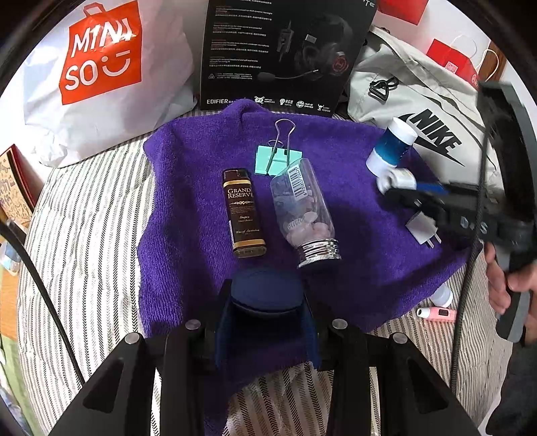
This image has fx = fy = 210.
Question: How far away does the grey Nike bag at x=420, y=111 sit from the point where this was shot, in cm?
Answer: The grey Nike bag at x=420, y=111 sits about 20.4 cm away.

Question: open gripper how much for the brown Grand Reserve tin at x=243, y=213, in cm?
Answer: It's about 2.1 cm across.

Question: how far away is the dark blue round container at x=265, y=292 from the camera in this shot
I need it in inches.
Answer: Depth: 3.5 in.

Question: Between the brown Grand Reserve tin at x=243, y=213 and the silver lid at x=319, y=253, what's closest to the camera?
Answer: The silver lid is closer to the camera.

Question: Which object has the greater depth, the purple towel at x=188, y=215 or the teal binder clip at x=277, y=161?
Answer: It's the teal binder clip.

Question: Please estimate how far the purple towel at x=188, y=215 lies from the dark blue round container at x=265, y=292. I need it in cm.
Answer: The distance is about 8.1 cm.

